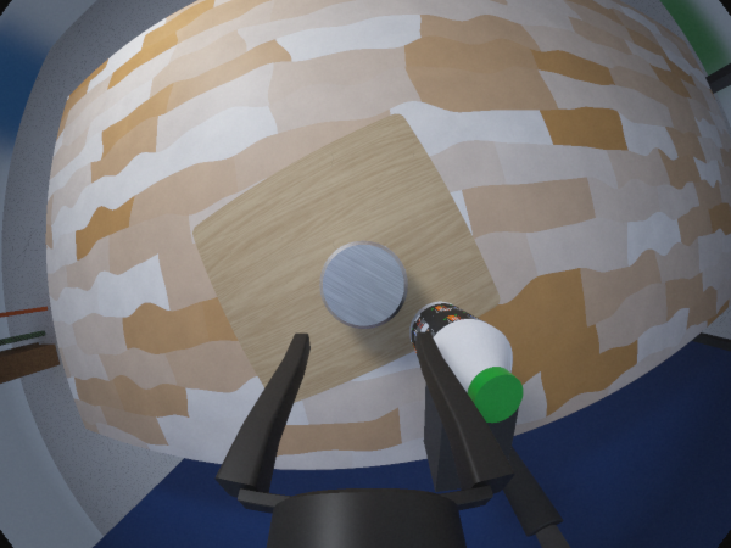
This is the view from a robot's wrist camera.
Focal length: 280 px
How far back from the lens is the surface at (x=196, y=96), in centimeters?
29.9 cm
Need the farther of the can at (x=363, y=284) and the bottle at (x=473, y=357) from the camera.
The can
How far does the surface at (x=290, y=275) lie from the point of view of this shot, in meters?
0.299 m
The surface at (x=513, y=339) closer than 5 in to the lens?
No
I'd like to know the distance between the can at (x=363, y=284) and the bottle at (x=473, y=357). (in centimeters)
13.2 cm
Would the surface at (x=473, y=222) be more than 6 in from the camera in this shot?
Yes
